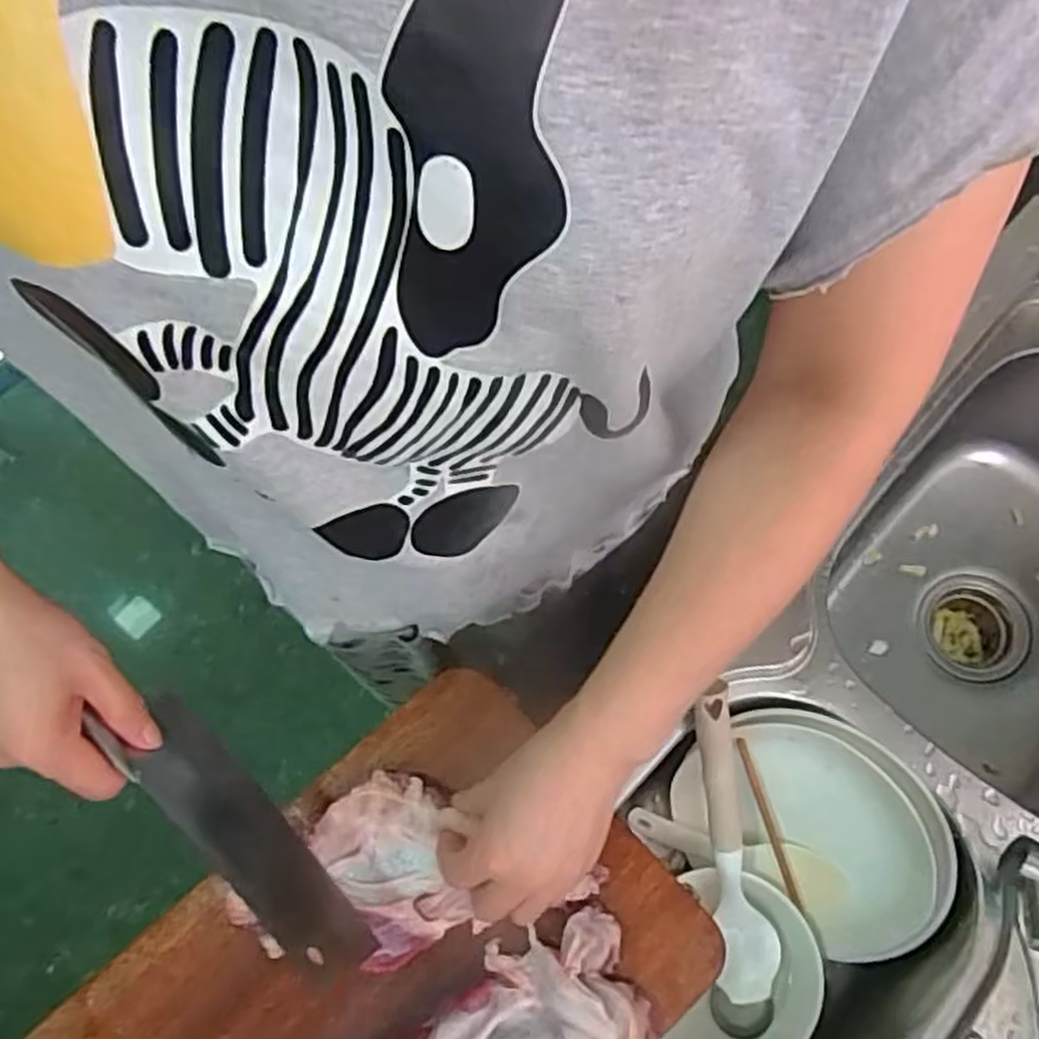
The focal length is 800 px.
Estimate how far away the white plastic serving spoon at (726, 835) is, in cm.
61.7
